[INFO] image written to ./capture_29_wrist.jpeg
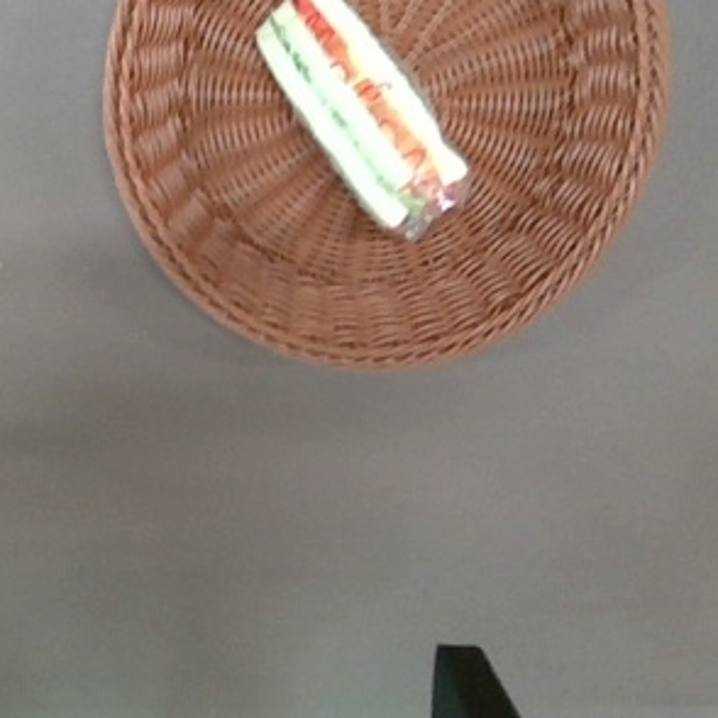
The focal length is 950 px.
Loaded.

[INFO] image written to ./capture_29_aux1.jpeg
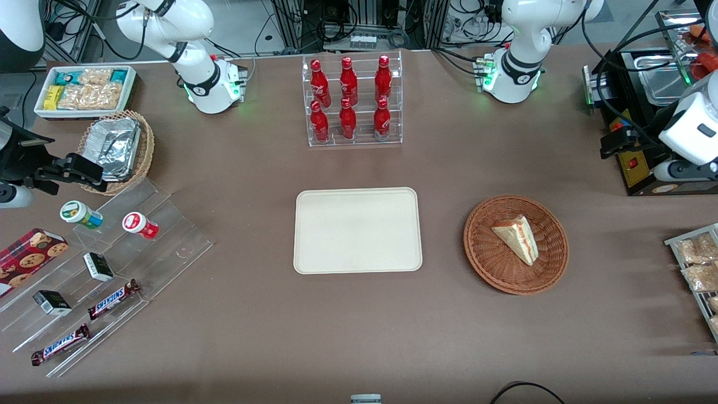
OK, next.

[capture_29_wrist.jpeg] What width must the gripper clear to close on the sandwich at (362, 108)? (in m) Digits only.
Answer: 0.051
